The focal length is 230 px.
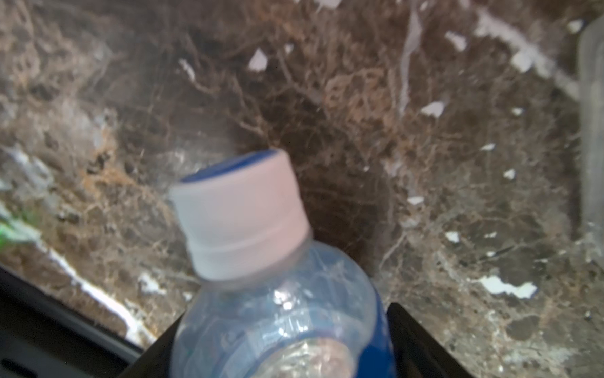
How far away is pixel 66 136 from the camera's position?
8.1cm

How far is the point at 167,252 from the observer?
9.7 cm

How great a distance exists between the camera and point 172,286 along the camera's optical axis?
10.2cm

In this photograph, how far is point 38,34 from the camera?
0.237 feet

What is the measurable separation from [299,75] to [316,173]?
35mm

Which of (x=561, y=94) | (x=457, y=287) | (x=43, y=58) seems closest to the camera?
(x=43, y=58)

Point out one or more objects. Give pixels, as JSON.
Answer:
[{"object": "white cap", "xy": [241, 217]}]

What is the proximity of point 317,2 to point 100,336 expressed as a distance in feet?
0.540

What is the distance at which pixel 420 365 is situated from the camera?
0.243ft

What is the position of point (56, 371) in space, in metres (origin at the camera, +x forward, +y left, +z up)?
(0.100, 0.111, -0.077)

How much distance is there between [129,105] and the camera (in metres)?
0.081

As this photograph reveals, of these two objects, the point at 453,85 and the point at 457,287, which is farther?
the point at 457,287

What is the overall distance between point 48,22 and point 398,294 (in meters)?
0.171

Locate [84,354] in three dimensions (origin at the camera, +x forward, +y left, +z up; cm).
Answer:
(10.1, 10.0, -7.1)

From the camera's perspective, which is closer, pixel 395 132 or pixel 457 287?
pixel 395 132

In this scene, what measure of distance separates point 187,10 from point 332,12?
0.050 meters

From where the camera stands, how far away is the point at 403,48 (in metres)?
0.085

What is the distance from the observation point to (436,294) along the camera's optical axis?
0.116 meters
